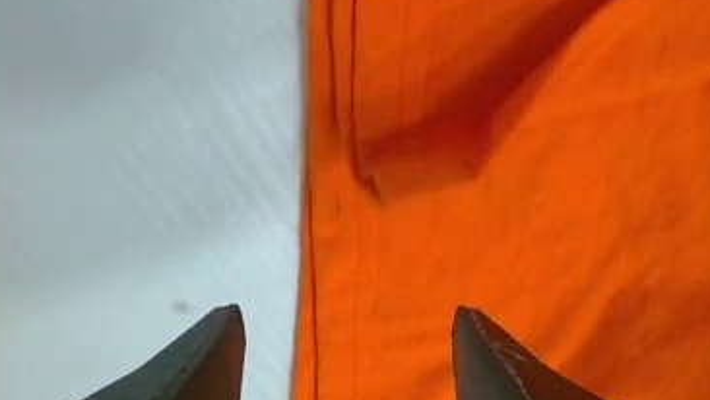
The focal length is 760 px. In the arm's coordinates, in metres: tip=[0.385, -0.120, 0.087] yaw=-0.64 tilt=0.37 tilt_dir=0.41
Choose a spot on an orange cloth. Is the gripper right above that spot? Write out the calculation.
Orange cloth: pixel (641, 103)
Going straight down, the gripper lands at: (298, 159)
Error right in the picture ≈ 0.099 m
Error up in the picture ≈ 0.010 m
Picture right, in the arm's axes = (cos(yaw), sin(yaw)) = (cos(-0.64), sin(-0.64)) = (0.802, -0.597)
Picture up, in the arm's axes = (-sin(yaw), cos(yaw)) = (0.597, 0.802)
Move = error right * picture right + error up * picture up = 0.099 * (0.802, -0.597) + 0.010 * (0.597, 0.802) = (0.085, -0.051) m
Target = tip + move = (0.385, -0.120) + (0.085, -0.051) = (0.470, -0.171) m
Length of the move = sqrt(0.085^2 + (-0.051)^2) = 0.099 m
Lined up (within 0.02 m)? 0.099 >= 0.02, so no
